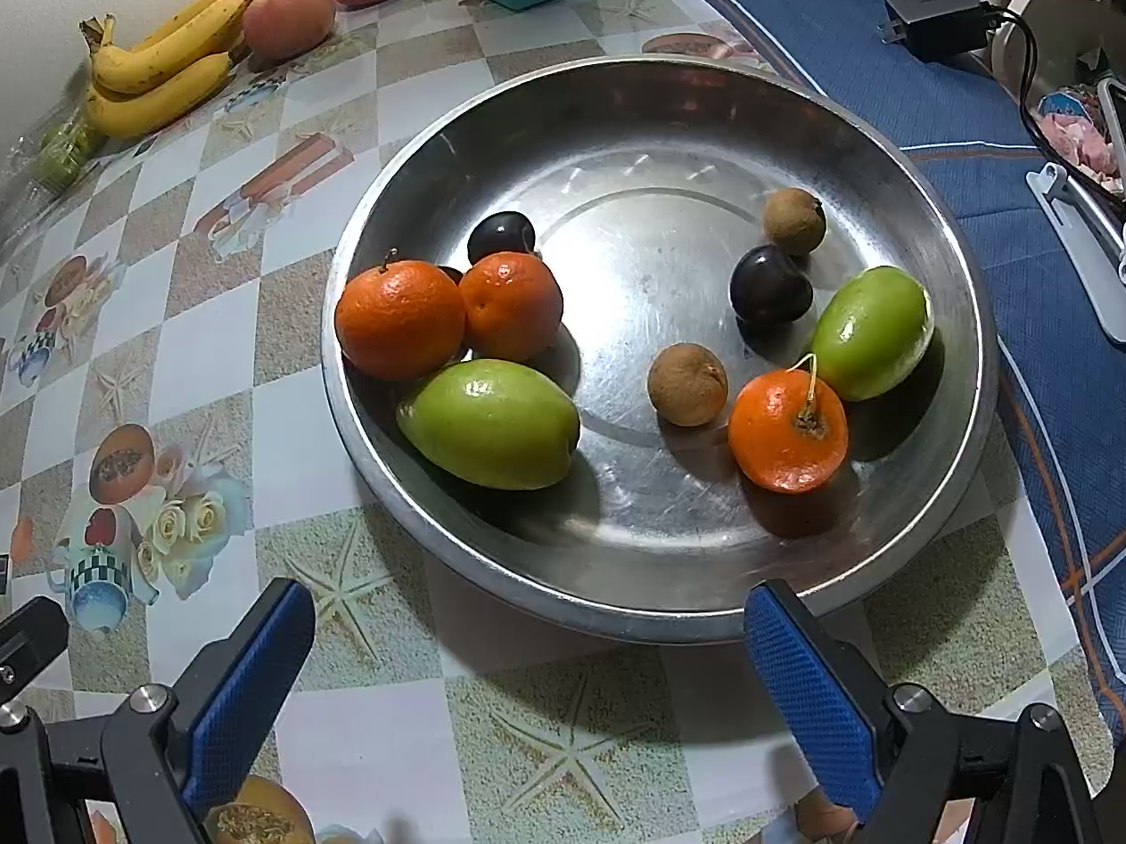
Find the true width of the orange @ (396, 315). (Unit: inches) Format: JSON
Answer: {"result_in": 1.5}
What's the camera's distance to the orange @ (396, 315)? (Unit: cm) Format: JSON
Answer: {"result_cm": 15.1}
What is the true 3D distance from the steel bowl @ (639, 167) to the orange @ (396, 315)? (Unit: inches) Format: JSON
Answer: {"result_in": 5.4}
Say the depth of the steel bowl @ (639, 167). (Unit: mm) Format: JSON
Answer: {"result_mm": 215}
